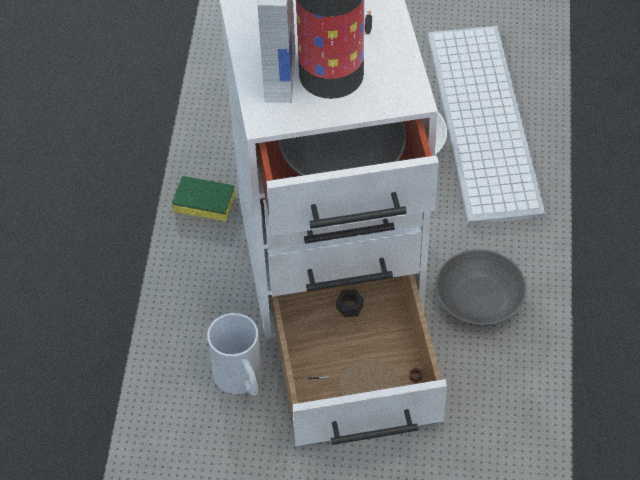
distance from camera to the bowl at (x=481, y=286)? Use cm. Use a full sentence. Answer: From where the picture was taken, the bowl at (x=481, y=286) is about 239 cm away.
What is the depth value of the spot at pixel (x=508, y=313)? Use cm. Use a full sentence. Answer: From the lens, the spot at pixel (x=508, y=313) is about 234 cm away.
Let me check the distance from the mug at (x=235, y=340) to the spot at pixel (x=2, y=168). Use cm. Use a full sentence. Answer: The vector from the mug at (x=235, y=340) to the spot at pixel (x=2, y=168) has a length of 148 cm.
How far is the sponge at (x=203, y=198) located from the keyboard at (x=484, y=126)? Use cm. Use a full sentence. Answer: From the sponge at (x=203, y=198) to the keyboard at (x=484, y=126) it is 50 cm.
